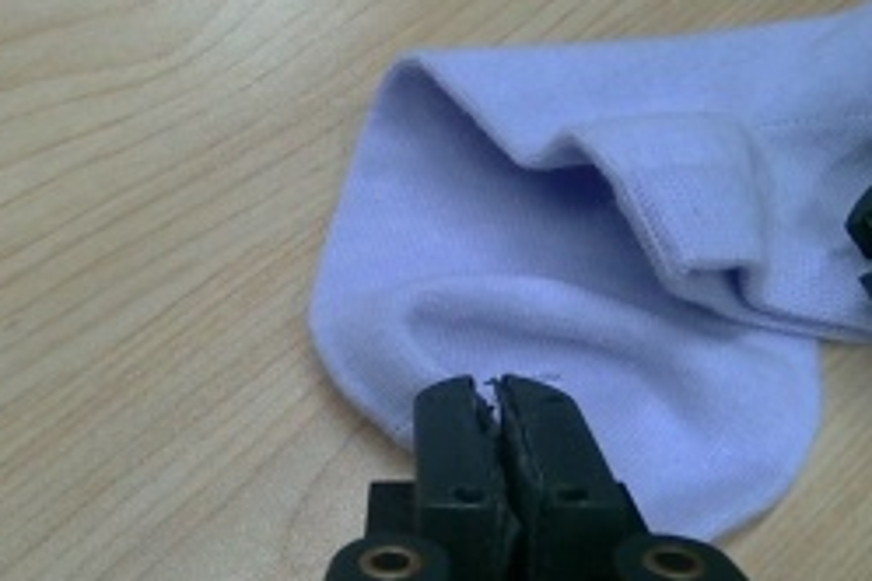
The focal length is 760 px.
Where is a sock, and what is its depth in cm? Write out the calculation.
Position in the image: (586, 239)
Edges: (367, 118), (855, 283)
Span in pixels = √((855 − 367)² + (283 − 118)²) = 515 px
True span ≈ 8.6 cm
Depth = focal length × true span / span in pixels = 760 × 8.6 / 515 = 12.7 cm
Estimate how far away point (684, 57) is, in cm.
12.9
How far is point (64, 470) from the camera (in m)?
0.109
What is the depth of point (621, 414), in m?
0.099
